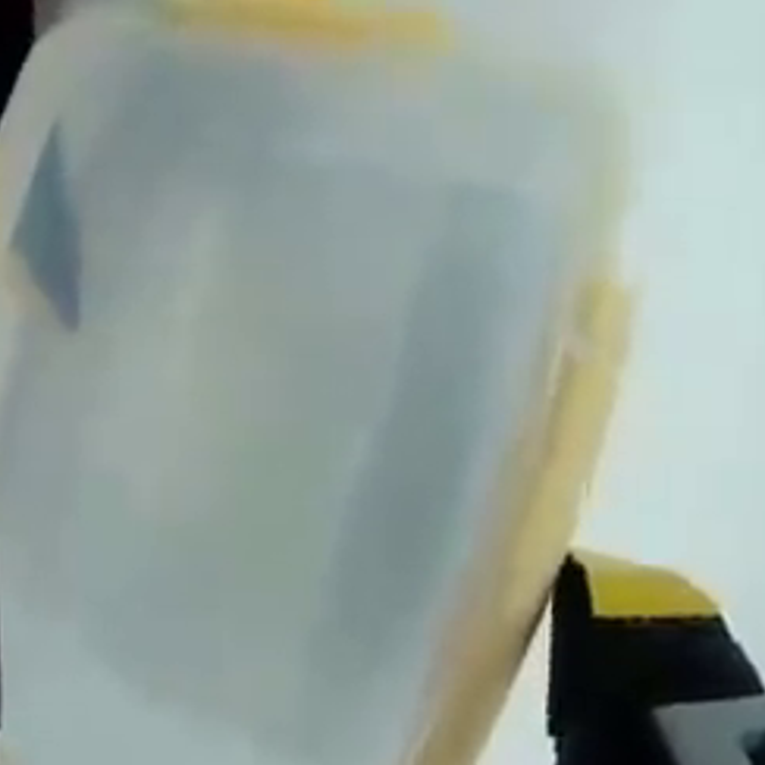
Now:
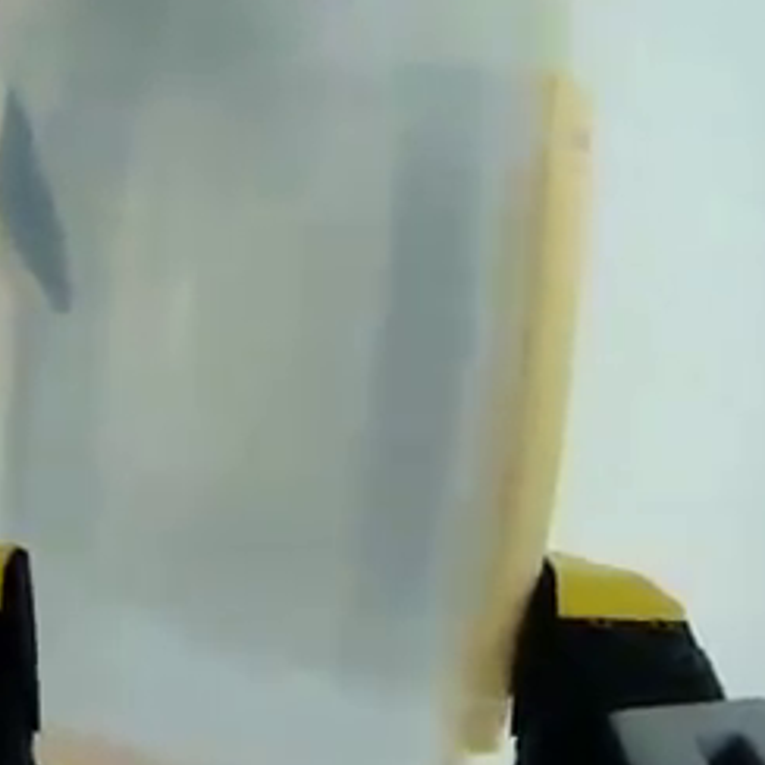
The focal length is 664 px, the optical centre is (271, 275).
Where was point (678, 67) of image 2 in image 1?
[719, 208]
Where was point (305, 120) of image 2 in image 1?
[328, 198]
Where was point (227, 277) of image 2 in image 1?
[221, 346]
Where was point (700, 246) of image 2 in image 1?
[704, 398]
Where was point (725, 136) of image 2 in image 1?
[752, 288]
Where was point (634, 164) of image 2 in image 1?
[655, 304]
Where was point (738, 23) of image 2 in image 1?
out of view
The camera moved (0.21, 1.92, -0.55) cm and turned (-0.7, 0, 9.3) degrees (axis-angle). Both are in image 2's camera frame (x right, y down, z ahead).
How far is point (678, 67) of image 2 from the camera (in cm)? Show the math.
Match in image 1: (719, 208)
Lens distortion: too large to triangulate
Depth by eye ~ 15.3 cm
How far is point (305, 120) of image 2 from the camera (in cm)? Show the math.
Match in image 1: (328, 198)
Lens distortion: small
Corrected for the turn = (328, 198) rotated by (0.7, 0, -9.3) degrees = (314, 182)
Shift in y = 182 - 120 = 62 px
Pixels from centre = 182 - 275 = -93 px
Depth = (focal length * move down - pixels from centre * move ahead) / shift = (664 * 1.92 - (-93) * (-0.55)) / 62 = (1274.88 - 51.15) / 62 = 1223.73 / 62 = 19.7 cm
